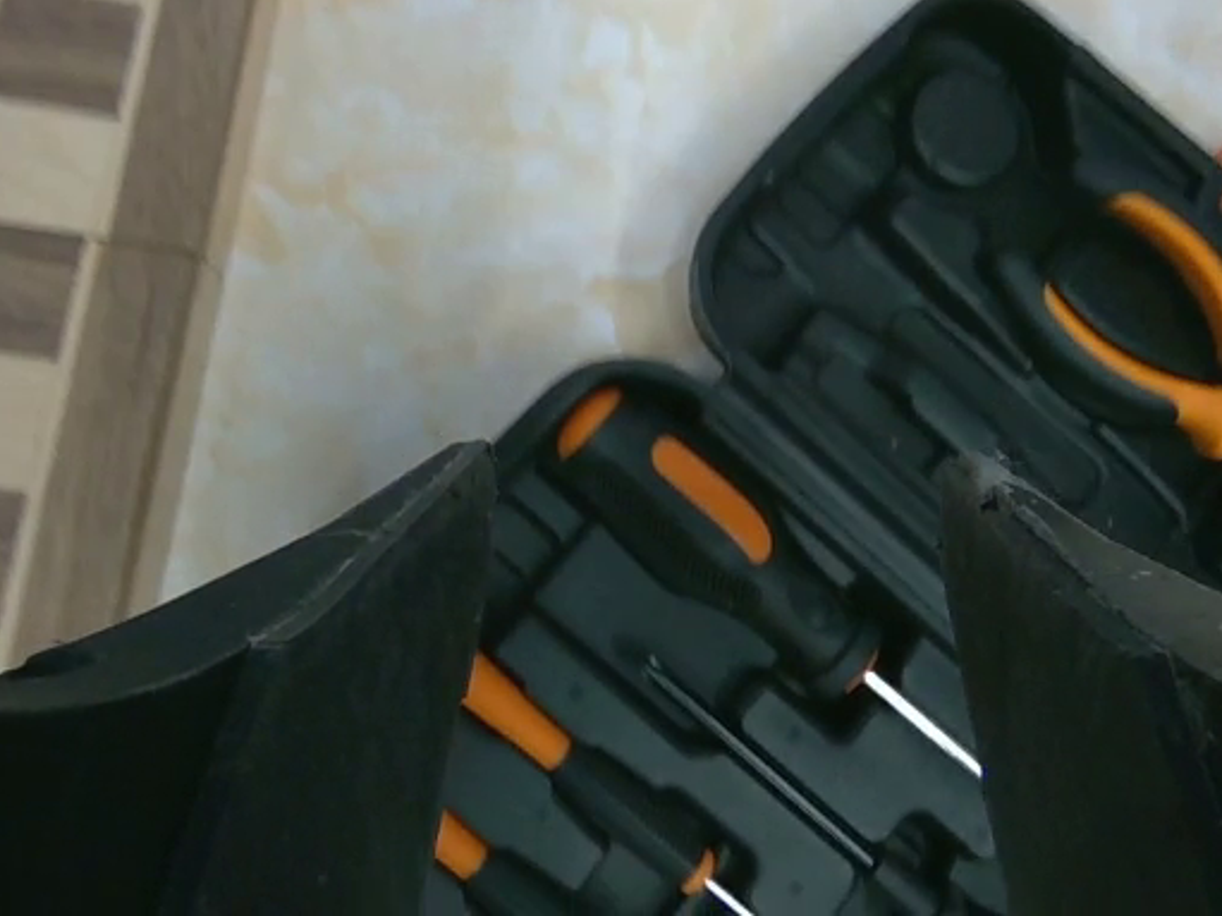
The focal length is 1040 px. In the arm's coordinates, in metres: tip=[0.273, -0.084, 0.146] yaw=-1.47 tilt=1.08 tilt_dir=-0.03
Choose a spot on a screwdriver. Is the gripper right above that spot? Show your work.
Screwdriver: at (680, 515)
Where the gripper would land: (595, 506)
Error right in the picture ≈ 0.021 m
Error up in the picture ≈ -0.001 m
Picture right, in the arm's axes = (cos(yaw), sin(yaw)) = (cos(-1.47), sin(-1.47)) = (0.101, -0.995)
Picture up, in the arm's axes = (-sin(yaw), cos(yaw)) = (0.995, 0.101)
Move = error right × picture right + error up × picture up = 0.021 × (0.101, -0.995) + (-0.001) × (0.995, 0.101) = (0.001, -0.021) m
Target = tip + move = (0.273, -0.084) + (0.001, -0.021) = (0.274, -0.105) m
Length of the move = √(0.001² + (-0.021)²) = 0.021 m
Lined up (within 0.02 m)? 0.021 ≥ 0.02, so no
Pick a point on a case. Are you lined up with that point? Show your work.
Case: at (941, 163)
Where the gripper would land: (595, 506)
Error right in the picture ≈ 0.098 m
Error up in the picture ≈ 0.100 m
Picture right, in the arm's axes = (cos(yaw), sin(yaw)) = (cos(-1.47), sin(-1.47)) = (0.101, -0.995)
Picture up, in the arm's axes = (-sin(yaw), cos(yaw)) = (0.995, 0.101)
Move = error right × picture right + error up × picture up = 0.098 × (0.101, -0.995) + 0.100 × (0.995, 0.101) = (0.109, -0.087) m
Target = tip + move = (0.273, -0.084) + (0.109, -0.087) = (0.382, -0.171) m
Length of the move = √(0.109² + (-0.087)²) = 0.139 m
Lined up (within 0.02 m)? 0.139 ≥ 0.02, so no
